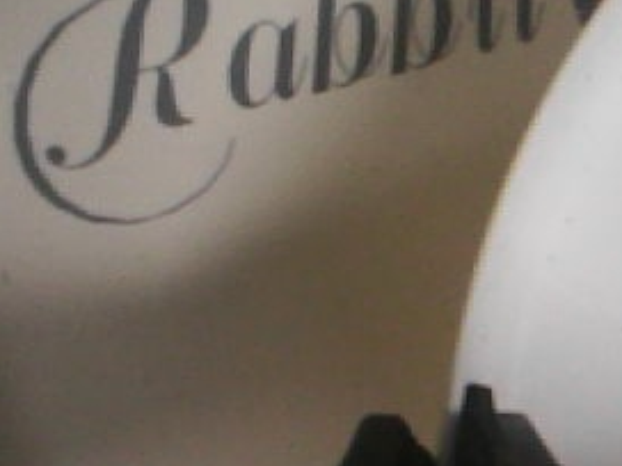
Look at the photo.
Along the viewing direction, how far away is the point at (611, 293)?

approximately 0.150 m

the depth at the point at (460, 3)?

approximately 0.177 m

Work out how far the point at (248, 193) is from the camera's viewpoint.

approximately 0.163 m

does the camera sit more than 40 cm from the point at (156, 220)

no

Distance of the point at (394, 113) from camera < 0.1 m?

no

